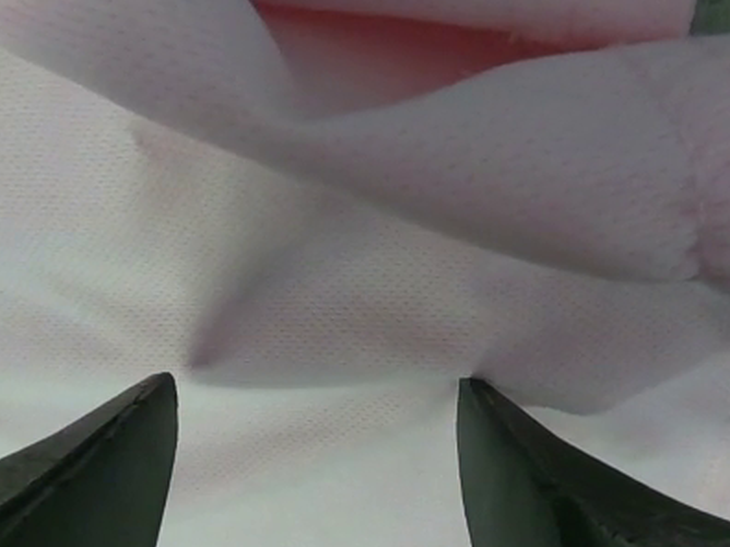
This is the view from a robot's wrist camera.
**Let me know the depth of the point at (376,533). Report lengths in cm. No need to be exact.**
20 centimeters

**Out of the point at (622,34) and the point at (69,139), which is closer in?**
The point at (622,34)

**What is the distance between the camera and the point at (126,89)? Report lengths in cm. No need to be exact.**
9 centimeters

**Does the point at (83,144) lie beyond 29 centimeters of the camera?**
No

**Compute the depth of the point at (67,452) in camera coordinates. Report lengths in cm. No need to be exact.**
10 centimeters

**Camera distance of the point at (327,76)? Report lengths in cm. No need to be exact.**
10 centimeters

**Give me the direct distance from the point at (83,144) to the point at (327,76). Report lengths in cm. No need to be exact.**
5 centimeters

